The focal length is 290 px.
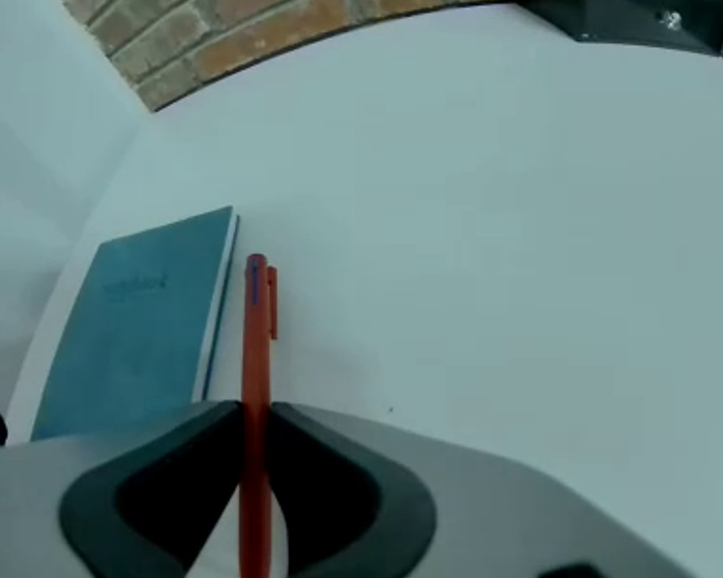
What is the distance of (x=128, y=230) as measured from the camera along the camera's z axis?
0.19m

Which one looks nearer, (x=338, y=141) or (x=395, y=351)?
(x=395, y=351)

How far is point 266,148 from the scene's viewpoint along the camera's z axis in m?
0.20

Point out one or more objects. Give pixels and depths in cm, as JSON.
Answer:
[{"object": "red pen", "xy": [255, 340], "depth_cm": 12.0}, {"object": "blue notebook", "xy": [143, 323], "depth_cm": 13.3}]

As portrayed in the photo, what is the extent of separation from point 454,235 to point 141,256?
19.8 centimetres

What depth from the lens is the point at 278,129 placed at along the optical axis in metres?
0.21

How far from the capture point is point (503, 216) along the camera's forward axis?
143mm

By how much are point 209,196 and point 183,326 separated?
4.53 inches

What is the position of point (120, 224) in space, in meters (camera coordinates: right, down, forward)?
(-0.224, -0.061, 0.202)

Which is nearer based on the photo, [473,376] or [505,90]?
[473,376]

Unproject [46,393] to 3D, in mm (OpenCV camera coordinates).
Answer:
(-213, 84, 117)

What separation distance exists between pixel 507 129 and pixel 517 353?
0.448 ft

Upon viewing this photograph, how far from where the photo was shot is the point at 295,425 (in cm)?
9.1

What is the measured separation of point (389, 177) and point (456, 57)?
0.16 m

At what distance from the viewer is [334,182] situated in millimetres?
172

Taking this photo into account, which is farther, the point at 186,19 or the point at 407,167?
the point at 186,19

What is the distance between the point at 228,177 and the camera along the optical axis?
196mm

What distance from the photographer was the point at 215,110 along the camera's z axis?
26.3 cm
